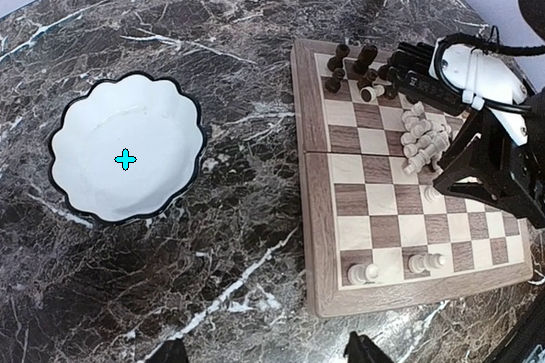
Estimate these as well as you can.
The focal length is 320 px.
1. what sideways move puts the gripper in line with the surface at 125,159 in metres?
left: 0.127
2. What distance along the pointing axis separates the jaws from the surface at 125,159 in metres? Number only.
0.196
